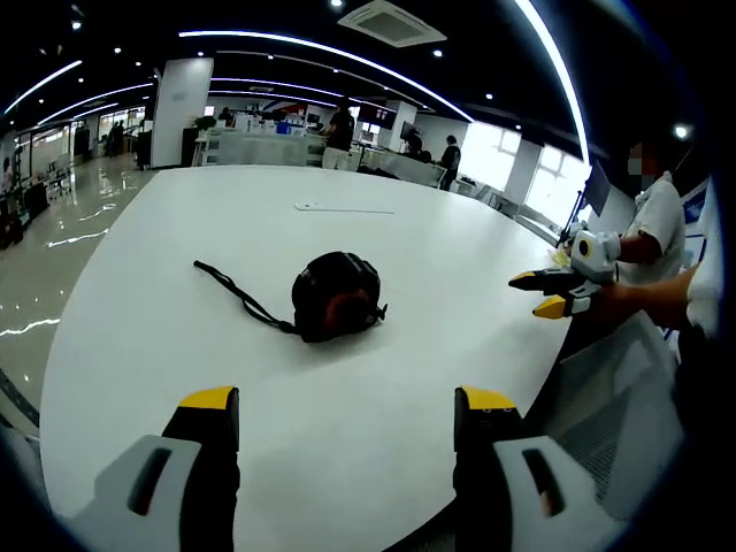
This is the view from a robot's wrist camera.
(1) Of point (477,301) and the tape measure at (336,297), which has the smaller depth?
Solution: tape measure at (336,297)
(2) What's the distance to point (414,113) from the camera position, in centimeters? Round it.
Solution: 609
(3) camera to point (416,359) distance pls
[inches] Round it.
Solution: 10
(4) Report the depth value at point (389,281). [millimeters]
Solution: 372
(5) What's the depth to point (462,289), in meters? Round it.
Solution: 0.41
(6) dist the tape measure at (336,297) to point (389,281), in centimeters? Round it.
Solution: 18
